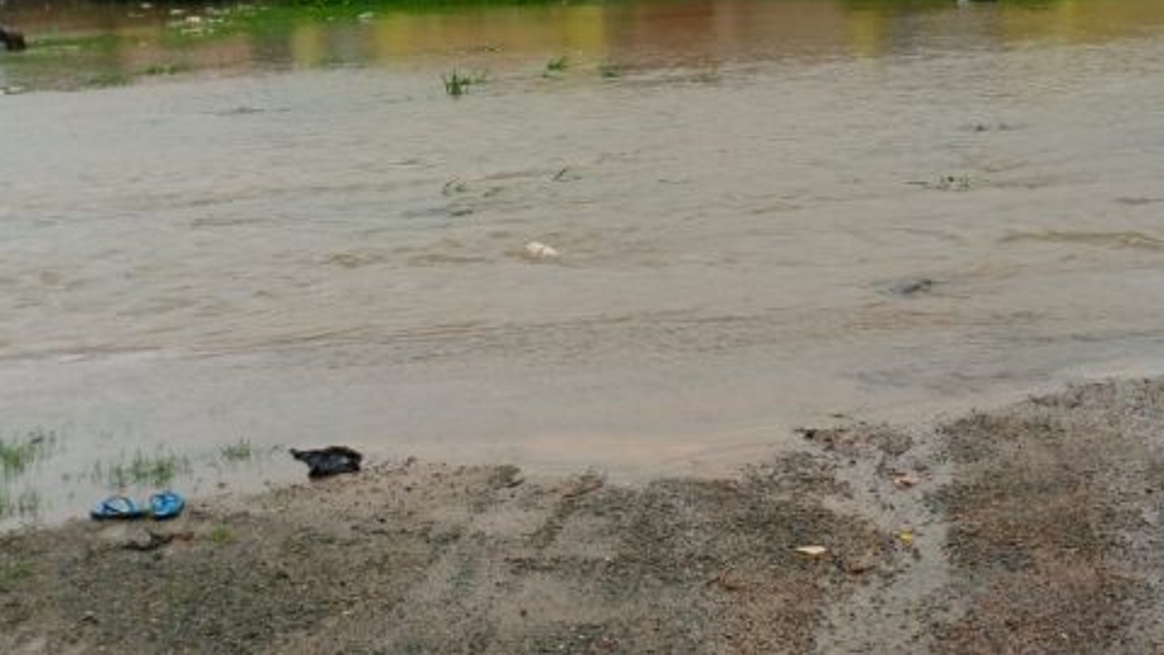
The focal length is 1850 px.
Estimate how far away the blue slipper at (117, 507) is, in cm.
533.2
